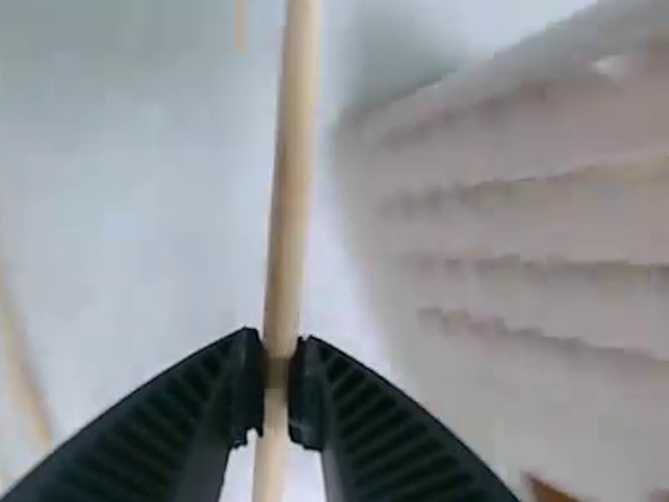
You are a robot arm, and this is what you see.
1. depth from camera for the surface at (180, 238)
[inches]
7.9
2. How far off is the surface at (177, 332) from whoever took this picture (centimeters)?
20.2
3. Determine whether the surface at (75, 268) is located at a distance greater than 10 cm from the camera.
yep
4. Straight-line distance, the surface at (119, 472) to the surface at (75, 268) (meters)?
0.109
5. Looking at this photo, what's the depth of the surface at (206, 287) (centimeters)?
20.3
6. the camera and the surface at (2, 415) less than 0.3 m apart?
yep
